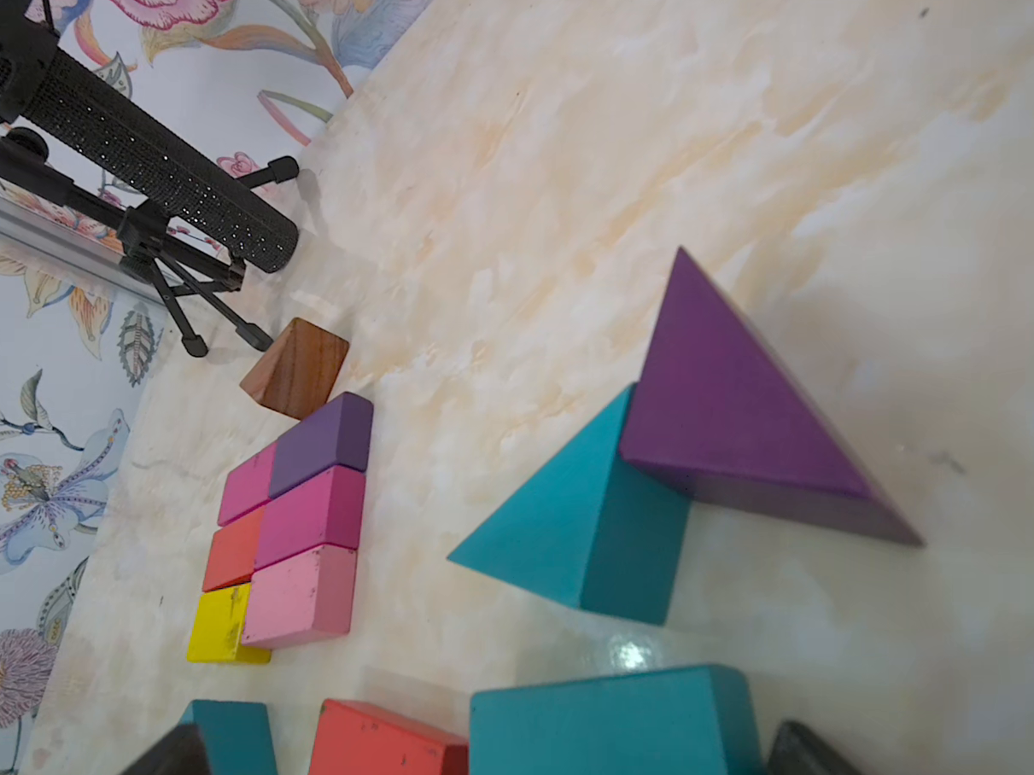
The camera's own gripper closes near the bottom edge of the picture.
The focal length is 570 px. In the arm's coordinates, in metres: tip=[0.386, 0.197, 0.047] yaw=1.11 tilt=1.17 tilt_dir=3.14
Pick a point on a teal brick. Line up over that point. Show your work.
Teal brick: pixel (617, 769)
Spot straight below the gripper: (577, 767)
Gap right in the picture ≈ 0.009 m
Gap up in the picture ≈ 0.000 m
Picture right, in the arm's axes = (cos(yaw), sin(yaw)) = (cos(1.11), sin(1.11)) = (0.445, 0.896)
Picture up, in the arm's axes = (-sin(yaw), cos(yaw)) = (-0.896, 0.445)
Move = gap right × picture right + gap up × picture up = 0.009 × (0.445, 0.896) + 0.000 × (-0.896, 0.445) = (0.004, 0.008) m
Goal = tip + move = (0.386, 0.197) + (0.004, 0.008) = (0.390, 0.205) m
Length of the move = √(0.004² + 0.008²) = 0.009 m
Lined up before moving (within 0.02 m)? 0.009 < 0.02, so yes
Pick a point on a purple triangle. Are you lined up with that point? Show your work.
Purple triangle: pixel (725, 434)
Spot straight below the gripper: (577, 767)
Gap right in the picture ≈ 0.045 m
Gap up in the picture ≈ 0.044 m
Picture right, in the arm's axes = (cos(yaw), sin(yaw)) = (cos(1.11), sin(1.11)) = (0.445, 0.896)
Picture up, in the arm's axes = (-sin(yaw), cos(yaw)) = (-0.896, 0.445)
Move = gap right × picture right + gap up × picture up = 0.045 × (0.445, 0.896) + 0.044 × (-0.896, 0.445) = (-0.019, 0.060) m
Goal = tip + move = (0.386, 0.197) + (-0.019, 0.060) = (0.367, 0.257) m
Length of the move = √((-0.019)² + 0.060²) = 0.063 m
Lined up (within 0.02 m)? 0.063 ≥ 0.02, so no
